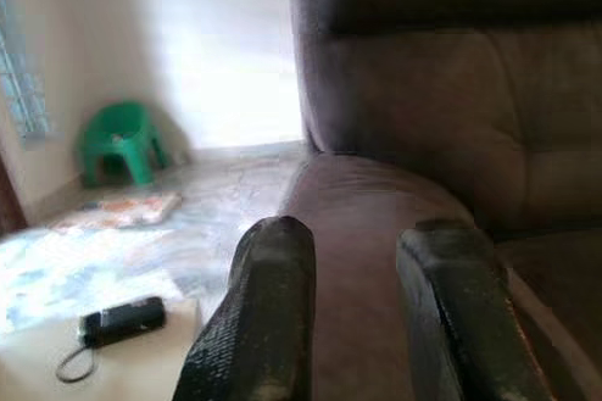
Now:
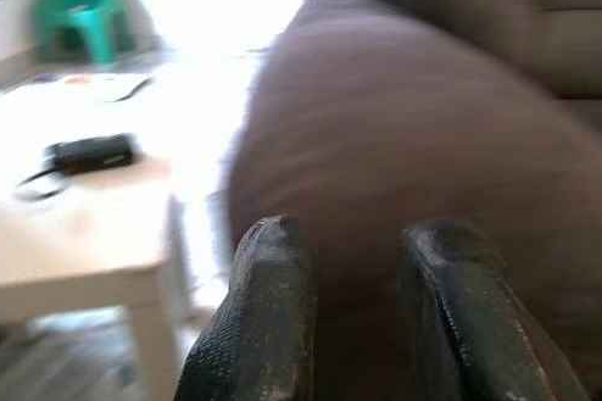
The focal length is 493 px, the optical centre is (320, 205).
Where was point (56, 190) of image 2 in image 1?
[92, 368]
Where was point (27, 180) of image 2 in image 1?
[65, 361]
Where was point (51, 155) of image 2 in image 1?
[88, 330]
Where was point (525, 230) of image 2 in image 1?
out of view
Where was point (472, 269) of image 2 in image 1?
on the gripper
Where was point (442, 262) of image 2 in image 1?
on the gripper
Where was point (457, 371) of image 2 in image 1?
on the gripper
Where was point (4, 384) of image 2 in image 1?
out of view
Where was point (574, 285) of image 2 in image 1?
out of view
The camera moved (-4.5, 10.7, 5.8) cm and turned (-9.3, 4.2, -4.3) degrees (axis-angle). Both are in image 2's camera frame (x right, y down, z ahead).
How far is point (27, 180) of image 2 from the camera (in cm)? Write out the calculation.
Same point in image 1: (65, 361)
Lens distortion: small
With the camera's turn undone = (65, 361) rotated by (9.3, -4.2, 4.3) degrees = (19, 260)
Disparity in y = 260 - 180 = 80 px
Pixels from centre = 260 - 205 = 55 px
Depth = (focal length * move down - pixels from centre * move ahead) / disparity = (493 * 10.7 - 55 * 5.8) / 80 = (5275.1 - 319) / 80 = 4956.1 / 80 = 62.0 cm
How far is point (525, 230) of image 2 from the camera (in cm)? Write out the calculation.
Same point in image 1: out of view, so can't triangulate
Depth by eye ≈ 20.0 cm
